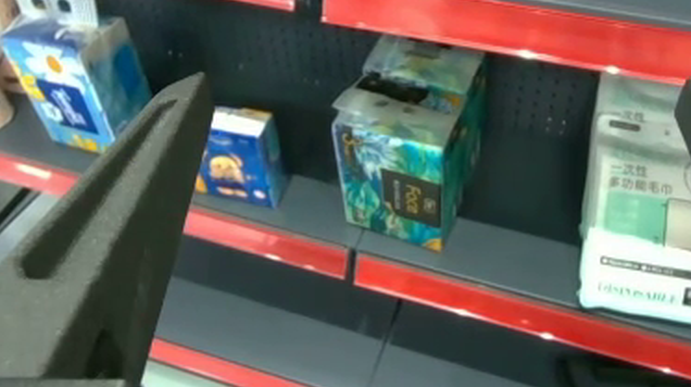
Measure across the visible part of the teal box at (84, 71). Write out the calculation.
Real size ≈ 14.4 cm
Endpoints: (32, 99), (132, 47)
Apparent size = √((132 - 32)² + (99 - 47)²) = 113 px
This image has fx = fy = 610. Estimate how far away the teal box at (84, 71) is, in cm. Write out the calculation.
Distance from the camera = focal length · real size / apparent size = 610 · 14.4 / 113 = 77.7 cm
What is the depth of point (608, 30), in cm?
44.7
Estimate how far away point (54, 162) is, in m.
0.81
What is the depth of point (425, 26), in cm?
47.9
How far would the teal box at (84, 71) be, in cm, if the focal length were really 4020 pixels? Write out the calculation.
Distance from the camera = focal length · real size / apparent size = 4020 · 14.4 / 113 = 512.3 cm
